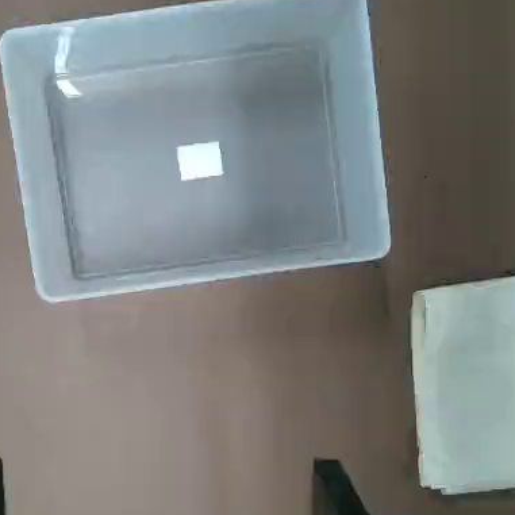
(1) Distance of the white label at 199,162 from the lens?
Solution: 566 millimeters, roughly.
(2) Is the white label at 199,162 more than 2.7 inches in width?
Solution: no
